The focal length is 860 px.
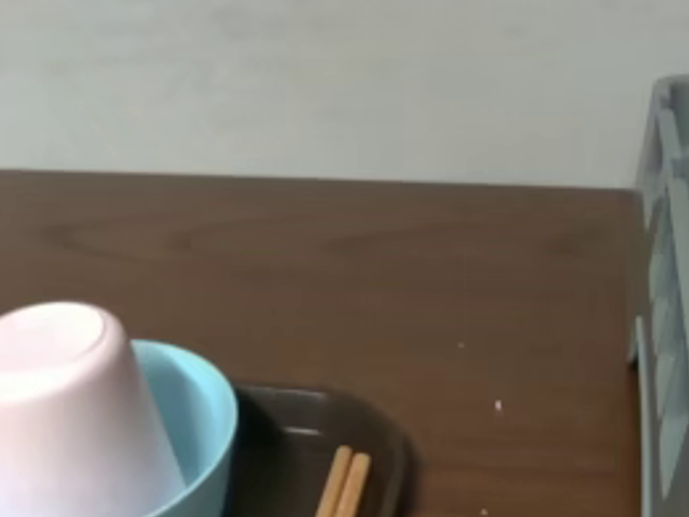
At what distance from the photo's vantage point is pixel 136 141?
26.00 inches

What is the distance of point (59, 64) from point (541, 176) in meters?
0.358

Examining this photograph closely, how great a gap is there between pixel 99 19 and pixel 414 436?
0.400m

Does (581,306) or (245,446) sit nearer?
(245,446)

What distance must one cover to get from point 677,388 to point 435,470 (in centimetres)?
12.7

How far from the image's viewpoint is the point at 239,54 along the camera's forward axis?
0.610 m

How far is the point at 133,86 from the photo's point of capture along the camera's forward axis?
0.640 meters

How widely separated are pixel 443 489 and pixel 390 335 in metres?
0.119

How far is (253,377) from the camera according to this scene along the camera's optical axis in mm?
425

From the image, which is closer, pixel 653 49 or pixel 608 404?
pixel 608 404

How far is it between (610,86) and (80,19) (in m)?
0.370

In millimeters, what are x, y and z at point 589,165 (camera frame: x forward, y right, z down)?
(590, 170, -64)

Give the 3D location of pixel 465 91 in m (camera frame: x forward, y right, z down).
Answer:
(0.587, 0.083, -0.113)

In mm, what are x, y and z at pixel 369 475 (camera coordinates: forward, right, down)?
(348, 11, 89)

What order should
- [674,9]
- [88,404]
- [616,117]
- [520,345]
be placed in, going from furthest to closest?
[616,117], [674,9], [520,345], [88,404]

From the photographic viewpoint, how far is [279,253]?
0.544 metres

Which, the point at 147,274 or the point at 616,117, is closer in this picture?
the point at 147,274

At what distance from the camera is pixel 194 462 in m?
0.332

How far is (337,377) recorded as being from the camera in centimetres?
42.3

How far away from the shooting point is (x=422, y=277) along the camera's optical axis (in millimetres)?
505

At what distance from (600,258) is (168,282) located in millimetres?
259

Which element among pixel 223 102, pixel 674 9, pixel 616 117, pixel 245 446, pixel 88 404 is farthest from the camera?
pixel 223 102

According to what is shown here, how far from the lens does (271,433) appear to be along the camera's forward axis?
37.7 centimetres
